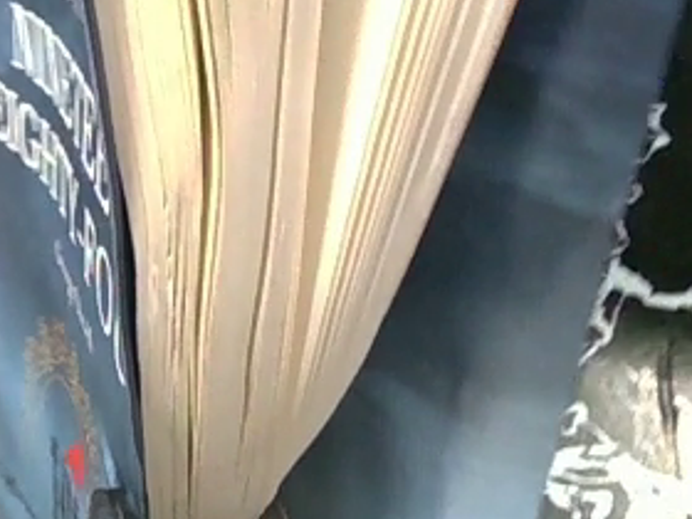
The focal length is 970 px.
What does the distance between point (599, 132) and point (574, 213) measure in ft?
0.051

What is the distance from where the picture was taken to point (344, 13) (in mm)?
117

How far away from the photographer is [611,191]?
161mm

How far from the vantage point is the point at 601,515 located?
7.37 inches

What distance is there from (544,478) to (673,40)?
0.085 meters

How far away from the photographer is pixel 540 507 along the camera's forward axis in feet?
0.630

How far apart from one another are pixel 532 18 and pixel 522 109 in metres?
0.015

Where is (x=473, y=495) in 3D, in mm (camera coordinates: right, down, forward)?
(24, 45, 190)

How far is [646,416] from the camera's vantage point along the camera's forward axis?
0.173 m

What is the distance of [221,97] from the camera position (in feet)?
0.377

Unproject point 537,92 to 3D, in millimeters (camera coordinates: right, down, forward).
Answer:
(30, -27, 160)

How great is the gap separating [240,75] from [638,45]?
66 millimetres

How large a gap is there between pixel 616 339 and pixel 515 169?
0.109 feet

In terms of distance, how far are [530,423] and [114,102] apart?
0.346 feet

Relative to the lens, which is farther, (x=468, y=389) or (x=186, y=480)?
(x=468, y=389)

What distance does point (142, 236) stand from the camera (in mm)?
116

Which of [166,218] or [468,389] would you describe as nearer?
[166,218]

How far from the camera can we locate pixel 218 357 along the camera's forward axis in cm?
11.9

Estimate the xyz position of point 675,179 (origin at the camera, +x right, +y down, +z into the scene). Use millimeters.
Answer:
(49, -12, 152)

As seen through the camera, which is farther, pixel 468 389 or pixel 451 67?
pixel 468 389

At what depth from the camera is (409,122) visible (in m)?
0.123
